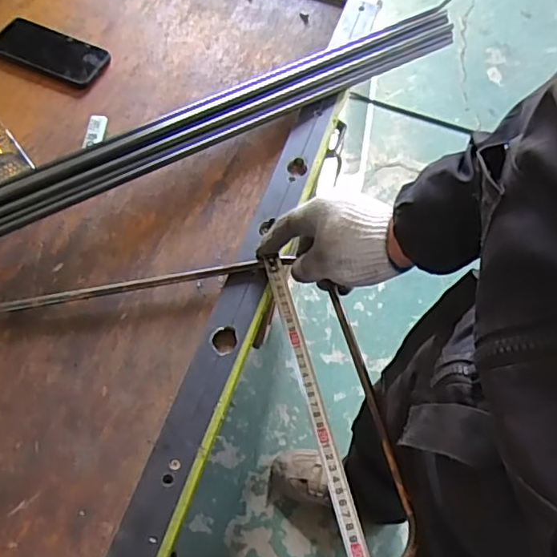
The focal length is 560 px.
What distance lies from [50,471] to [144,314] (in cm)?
18.1

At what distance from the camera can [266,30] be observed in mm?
853

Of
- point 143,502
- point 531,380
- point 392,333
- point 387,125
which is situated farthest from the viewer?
point 387,125

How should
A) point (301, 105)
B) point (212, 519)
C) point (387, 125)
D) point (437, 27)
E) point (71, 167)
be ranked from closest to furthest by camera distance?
1. point (71, 167)
2. point (301, 105)
3. point (437, 27)
4. point (212, 519)
5. point (387, 125)

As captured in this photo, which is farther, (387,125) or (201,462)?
(387,125)

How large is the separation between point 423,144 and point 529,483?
1.733 metres

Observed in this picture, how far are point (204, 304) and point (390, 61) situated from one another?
47.1cm

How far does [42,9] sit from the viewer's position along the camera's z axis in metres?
0.836

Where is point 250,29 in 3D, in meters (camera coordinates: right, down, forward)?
(-0.044, -0.378, 0.851)

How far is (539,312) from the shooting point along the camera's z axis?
243 millimetres

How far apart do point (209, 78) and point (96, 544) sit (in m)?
0.610

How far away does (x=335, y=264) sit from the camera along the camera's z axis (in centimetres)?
54.6

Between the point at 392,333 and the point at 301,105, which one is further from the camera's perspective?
the point at 392,333

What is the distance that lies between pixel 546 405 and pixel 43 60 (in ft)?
2.560

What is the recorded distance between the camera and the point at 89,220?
2.110 ft

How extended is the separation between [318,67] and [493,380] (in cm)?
62.3

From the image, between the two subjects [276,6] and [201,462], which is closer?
[201,462]

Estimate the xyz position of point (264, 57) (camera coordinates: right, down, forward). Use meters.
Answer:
(-0.021, -0.324, 0.822)

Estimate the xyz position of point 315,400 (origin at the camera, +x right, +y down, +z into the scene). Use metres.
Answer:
(0.035, 0.118, 0.542)

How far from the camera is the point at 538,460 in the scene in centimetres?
23.0

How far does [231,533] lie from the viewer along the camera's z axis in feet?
3.950

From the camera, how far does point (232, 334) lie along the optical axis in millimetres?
586

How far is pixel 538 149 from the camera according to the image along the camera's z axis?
0.812 ft
